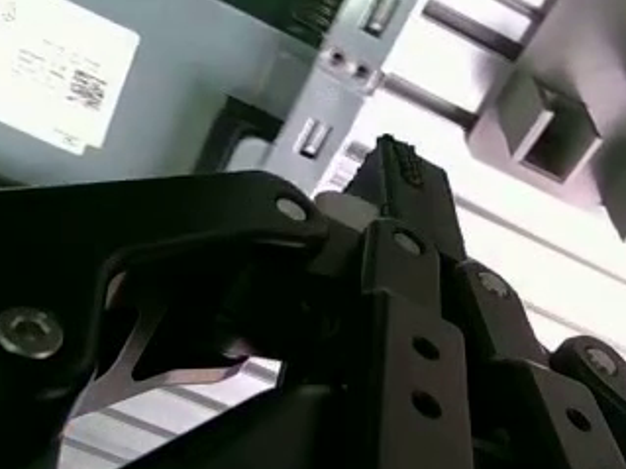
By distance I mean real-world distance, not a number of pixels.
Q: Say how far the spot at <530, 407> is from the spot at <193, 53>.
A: It comes to 14.7 cm.
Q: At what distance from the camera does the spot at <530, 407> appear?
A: Close to 9.6 cm.
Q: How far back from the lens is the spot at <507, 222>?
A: 40.6 cm or so.
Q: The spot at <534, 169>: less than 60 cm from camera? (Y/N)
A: Y
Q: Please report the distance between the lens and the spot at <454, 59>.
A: About 36.4 cm from the camera.
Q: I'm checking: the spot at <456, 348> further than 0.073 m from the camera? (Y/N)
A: Y
